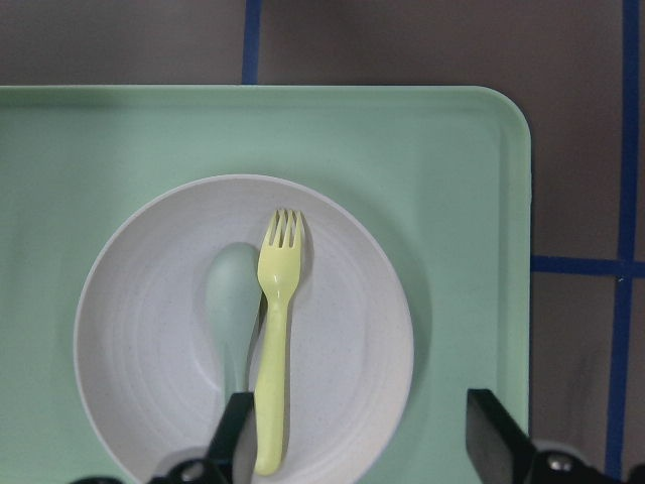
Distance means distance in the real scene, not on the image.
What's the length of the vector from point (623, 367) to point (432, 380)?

11.3cm.

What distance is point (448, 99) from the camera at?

29.0cm.

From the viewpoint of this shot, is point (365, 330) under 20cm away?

No.

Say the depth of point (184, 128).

30.2cm.

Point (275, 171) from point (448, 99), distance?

11.7cm.

